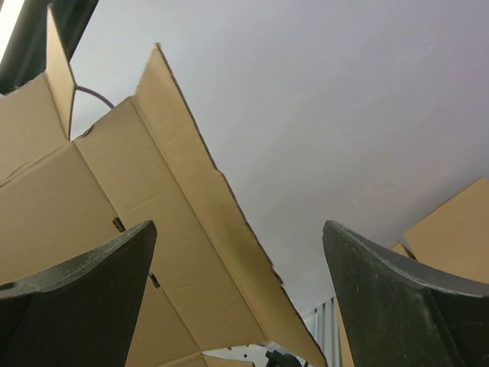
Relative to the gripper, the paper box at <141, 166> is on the left.
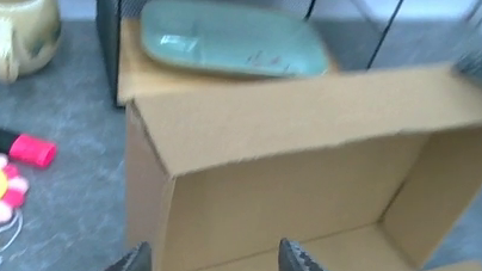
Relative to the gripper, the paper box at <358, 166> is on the right.
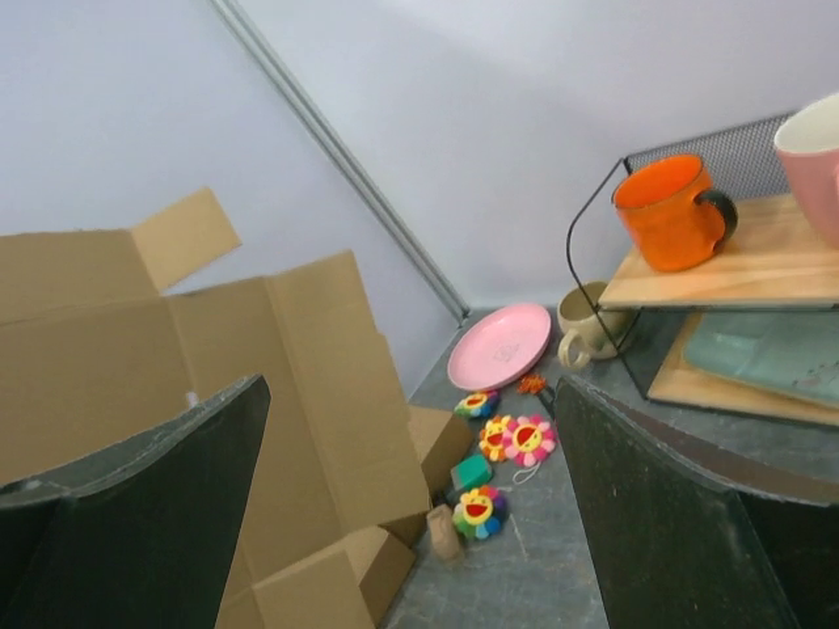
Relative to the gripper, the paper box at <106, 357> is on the left.
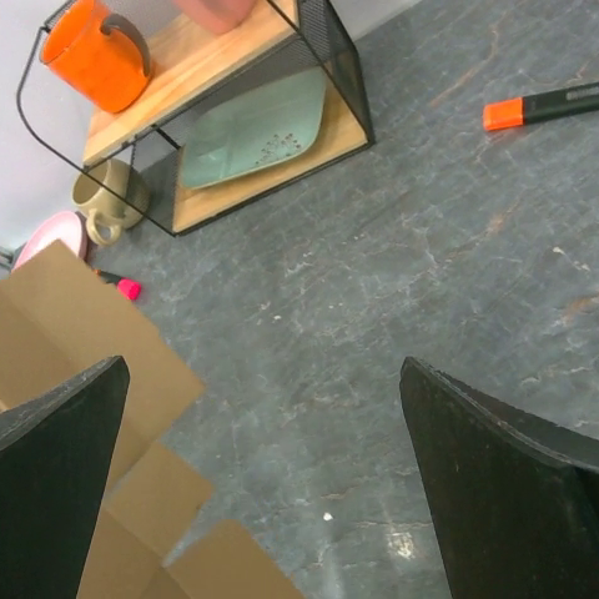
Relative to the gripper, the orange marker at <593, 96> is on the right.
